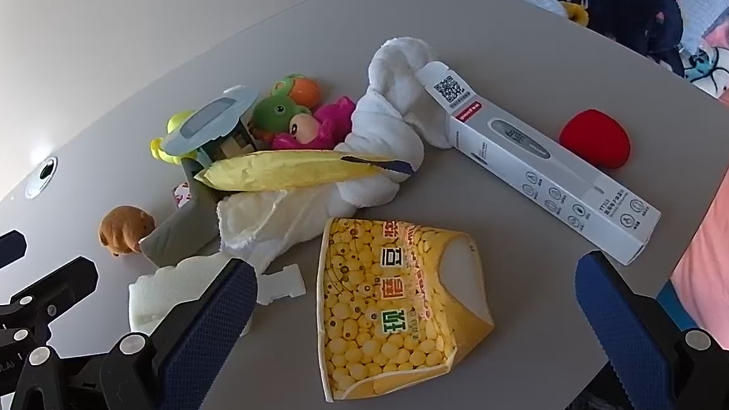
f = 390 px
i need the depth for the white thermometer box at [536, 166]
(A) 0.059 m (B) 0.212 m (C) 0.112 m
B

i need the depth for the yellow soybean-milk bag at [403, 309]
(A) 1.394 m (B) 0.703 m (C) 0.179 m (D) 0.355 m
C

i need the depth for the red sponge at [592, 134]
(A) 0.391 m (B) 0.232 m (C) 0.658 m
B

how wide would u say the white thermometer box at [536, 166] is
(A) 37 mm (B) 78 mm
A

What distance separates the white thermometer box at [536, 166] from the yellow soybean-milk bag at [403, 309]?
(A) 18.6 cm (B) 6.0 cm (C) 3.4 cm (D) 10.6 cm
D

